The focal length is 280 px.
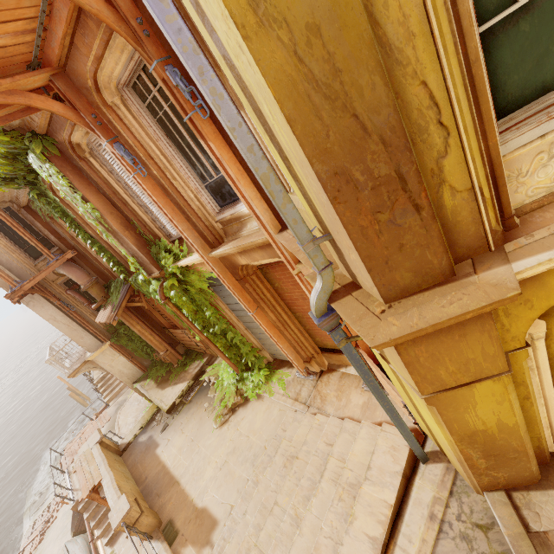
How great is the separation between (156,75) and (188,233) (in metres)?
2.87

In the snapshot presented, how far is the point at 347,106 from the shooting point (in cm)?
140

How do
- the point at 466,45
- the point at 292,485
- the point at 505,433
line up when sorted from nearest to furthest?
the point at 466,45, the point at 505,433, the point at 292,485

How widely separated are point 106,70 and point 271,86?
460cm

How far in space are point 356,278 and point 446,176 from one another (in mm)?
969

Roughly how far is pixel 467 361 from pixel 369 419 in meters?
4.94

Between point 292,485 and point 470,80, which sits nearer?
point 470,80

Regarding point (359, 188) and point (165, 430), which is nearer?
point (359, 188)

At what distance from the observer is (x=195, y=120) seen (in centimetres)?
373

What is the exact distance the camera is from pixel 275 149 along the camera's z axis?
6.44 feet

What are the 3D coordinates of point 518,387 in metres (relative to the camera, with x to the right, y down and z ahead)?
(2.13, 0.98, 2.45)

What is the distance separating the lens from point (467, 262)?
1913 millimetres

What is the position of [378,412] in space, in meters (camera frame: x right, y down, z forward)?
(2.29, 3.05, 6.25)

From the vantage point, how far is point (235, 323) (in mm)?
8852

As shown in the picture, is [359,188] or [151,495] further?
[151,495]

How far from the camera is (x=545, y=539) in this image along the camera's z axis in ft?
8.94

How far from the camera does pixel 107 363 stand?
13.3m

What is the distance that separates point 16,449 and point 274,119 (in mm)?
60588

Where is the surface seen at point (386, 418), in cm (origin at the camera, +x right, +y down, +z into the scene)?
(240, 310, 606)

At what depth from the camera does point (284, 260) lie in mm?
4879

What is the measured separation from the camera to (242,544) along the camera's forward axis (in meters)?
5.27

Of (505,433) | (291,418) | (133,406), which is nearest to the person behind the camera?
(505,433)

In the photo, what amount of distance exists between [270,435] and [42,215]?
1089 cm
